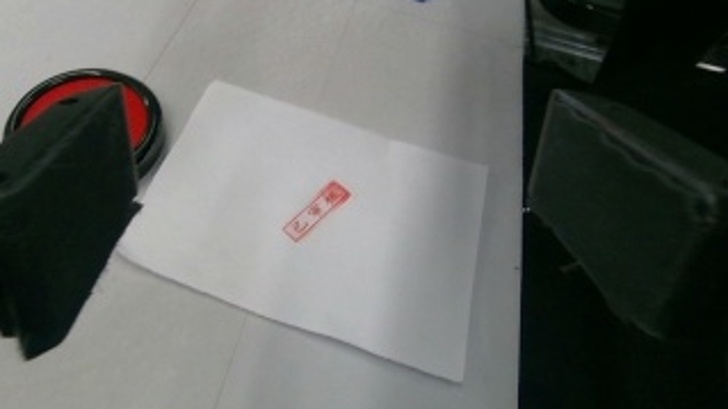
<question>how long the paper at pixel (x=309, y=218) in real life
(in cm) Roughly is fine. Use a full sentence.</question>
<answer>The span of the paper at pixel (x=309, y=218) along its longest direction is 15 cm.</answer>
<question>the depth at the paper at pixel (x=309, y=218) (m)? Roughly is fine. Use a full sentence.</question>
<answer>The depth of the paper at pixel (x=309, y=218) is 0.22 m.</answer>
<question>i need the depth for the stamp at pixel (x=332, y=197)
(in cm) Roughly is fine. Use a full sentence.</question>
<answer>Looking through the camera, the stamp at pixel (x=332, y=197) is about 23 cm away.</answer>
